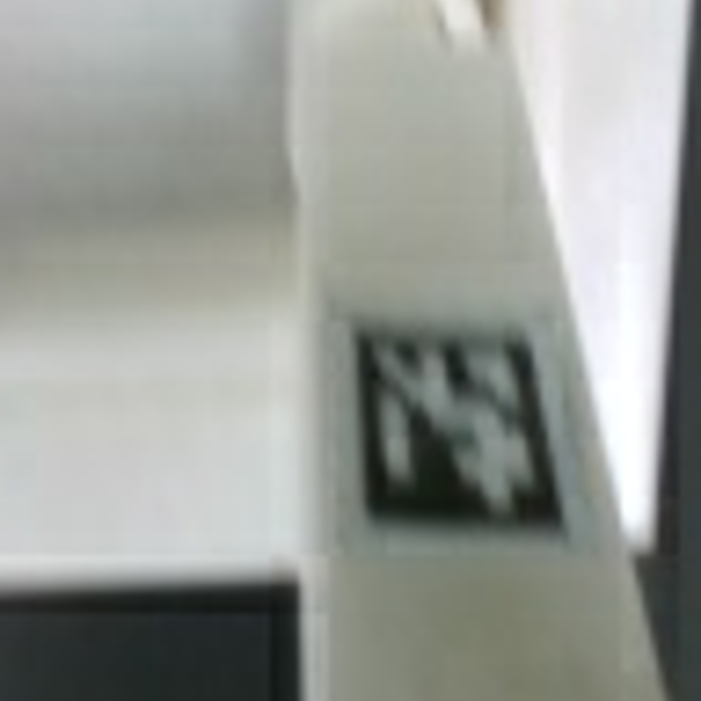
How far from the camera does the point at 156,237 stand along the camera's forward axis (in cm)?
21.3

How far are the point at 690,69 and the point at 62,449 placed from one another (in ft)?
0.397

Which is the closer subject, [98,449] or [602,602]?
[602,602]

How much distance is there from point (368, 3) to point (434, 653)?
92 mm

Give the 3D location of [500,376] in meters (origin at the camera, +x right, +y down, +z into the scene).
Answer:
(0.016, 0.002, 0.127)

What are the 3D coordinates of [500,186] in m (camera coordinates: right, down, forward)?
(0.019, -0.012, 0.148)

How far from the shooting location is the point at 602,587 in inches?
4.35

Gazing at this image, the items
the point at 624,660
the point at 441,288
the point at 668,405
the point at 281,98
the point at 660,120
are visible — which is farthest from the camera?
the point at 668,405

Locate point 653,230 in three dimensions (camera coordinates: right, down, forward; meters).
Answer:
(0.050, -0.011, 0.194)

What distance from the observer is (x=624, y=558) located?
11.3cm

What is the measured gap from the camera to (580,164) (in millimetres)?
190

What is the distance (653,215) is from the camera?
19.4cm

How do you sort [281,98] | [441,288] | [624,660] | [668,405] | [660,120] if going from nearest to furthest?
[624,660] → [441,288] → [660,120] → [281,98] → [668,405]

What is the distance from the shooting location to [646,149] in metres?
0.190

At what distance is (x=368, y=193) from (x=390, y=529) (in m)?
0.039

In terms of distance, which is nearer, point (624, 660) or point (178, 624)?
point (624, 660)

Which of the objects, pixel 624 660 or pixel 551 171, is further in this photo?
pixel 551 171

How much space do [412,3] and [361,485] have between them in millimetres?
79

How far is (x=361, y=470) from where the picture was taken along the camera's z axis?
0.118 m

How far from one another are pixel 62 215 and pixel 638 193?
0.105m

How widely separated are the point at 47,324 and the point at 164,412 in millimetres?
22

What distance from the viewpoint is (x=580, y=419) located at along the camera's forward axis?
123 millimetres

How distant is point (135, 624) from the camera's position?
0.817 feet
